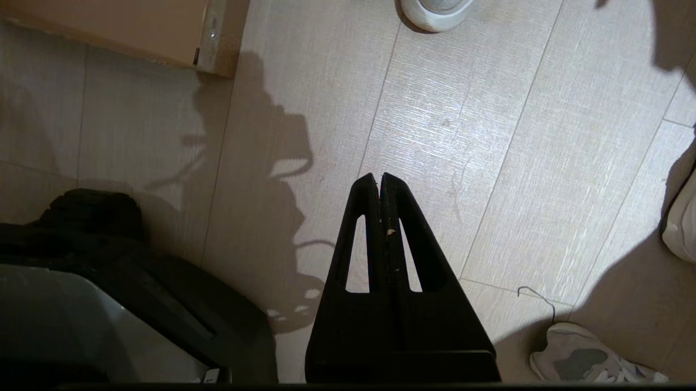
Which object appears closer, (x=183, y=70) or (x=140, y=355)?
(x=140, y=355)

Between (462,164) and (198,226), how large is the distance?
41.8cm

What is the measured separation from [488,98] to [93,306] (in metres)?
0.52

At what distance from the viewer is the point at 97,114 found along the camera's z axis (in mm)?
507

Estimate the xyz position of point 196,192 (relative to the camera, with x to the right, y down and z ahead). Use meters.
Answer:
(-0.235, -0.008, 0.539)

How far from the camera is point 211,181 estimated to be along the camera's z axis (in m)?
0.54

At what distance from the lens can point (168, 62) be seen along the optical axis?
0.48 metres

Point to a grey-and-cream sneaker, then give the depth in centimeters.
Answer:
(587, 358), 53.7 centimeters

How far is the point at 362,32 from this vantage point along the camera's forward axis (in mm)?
476

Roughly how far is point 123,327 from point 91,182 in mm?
330

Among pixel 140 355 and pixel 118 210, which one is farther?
pixel 118 210

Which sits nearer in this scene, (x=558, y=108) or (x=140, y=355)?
(x=140, y=355)

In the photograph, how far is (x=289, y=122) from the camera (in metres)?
0.51

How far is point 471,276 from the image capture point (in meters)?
0.58

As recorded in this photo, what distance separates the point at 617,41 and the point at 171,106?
2.066 feet

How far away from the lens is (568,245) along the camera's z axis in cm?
56.5

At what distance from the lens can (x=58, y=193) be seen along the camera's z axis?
538mm

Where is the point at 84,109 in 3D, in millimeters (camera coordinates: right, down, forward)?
(-385, -127, 505)
